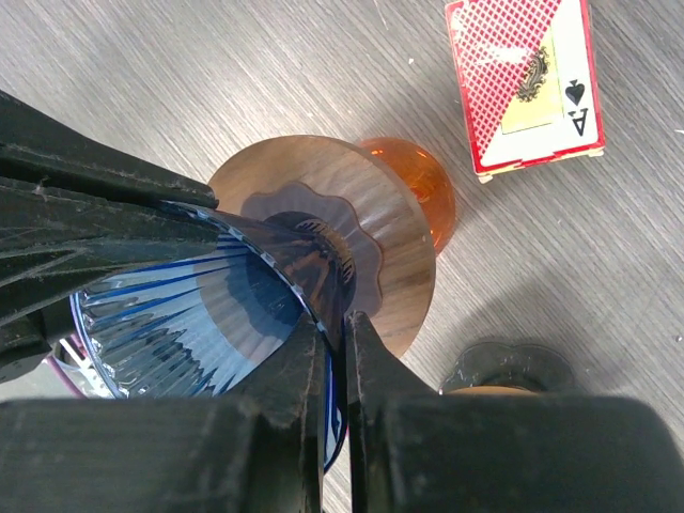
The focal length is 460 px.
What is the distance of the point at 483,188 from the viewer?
28.0 cm

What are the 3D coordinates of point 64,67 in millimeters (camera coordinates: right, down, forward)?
(-221, -150, 368)

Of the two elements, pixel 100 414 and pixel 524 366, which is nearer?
pixel 100 414

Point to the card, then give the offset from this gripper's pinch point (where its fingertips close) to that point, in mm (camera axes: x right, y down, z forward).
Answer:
(525, 86), offset (97, -108, 90)

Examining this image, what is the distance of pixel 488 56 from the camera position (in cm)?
24.1

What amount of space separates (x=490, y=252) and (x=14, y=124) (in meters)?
0.253

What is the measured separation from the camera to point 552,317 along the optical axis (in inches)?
11.21

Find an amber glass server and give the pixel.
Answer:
(413, 176)

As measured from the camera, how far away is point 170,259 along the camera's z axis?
0.132 meters

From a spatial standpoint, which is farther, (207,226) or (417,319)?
(417,319)

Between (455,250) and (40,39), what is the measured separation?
1.195 feet

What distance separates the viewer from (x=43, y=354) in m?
0.334

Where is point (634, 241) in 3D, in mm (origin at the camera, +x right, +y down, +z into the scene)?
(165, -9, 258)

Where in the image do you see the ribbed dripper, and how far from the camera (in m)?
(177, 321), 0.163 m

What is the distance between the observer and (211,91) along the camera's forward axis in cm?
32.8

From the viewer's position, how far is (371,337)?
0.114 m

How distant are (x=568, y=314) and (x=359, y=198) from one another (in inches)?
7.42

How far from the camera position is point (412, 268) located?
0.525 ft

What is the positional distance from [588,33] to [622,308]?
0.504ft

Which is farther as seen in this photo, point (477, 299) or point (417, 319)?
point (477, 299)
